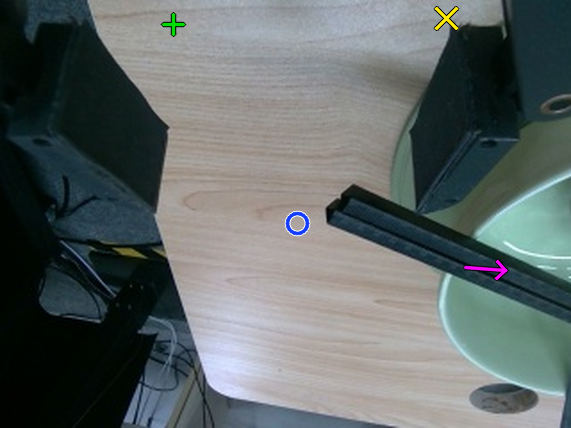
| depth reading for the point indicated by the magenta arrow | 0.095 meters |
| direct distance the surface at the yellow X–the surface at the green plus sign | 0.105 meters |
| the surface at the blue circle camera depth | 0.212 meters |
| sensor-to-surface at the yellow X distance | 0.133 meters |
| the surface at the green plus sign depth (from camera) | 0.158 meters |
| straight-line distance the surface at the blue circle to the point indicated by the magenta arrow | 0.128 meters |
